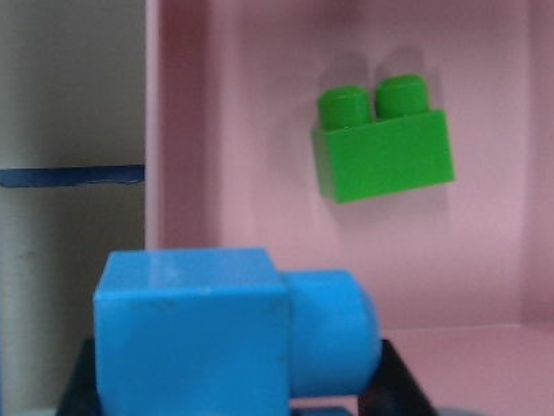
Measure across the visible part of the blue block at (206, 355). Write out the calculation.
Physical size ≈ 3.7 cm
Edges: (97, 355), (288, 355)
Size in the image = 288 − 97 = 191 px
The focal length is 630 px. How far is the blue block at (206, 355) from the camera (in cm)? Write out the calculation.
Depth = focal length × physical size / size in the image = 630 × 3.7 / 191 = 12.2 cm
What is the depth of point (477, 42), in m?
0.358
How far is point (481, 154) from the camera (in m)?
0.363
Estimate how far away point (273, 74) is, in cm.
34.7
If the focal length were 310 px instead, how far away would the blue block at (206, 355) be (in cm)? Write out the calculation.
Depth = focal length × physical size / size in the image = 310 × 3.7 / 191 = 6.0 cm
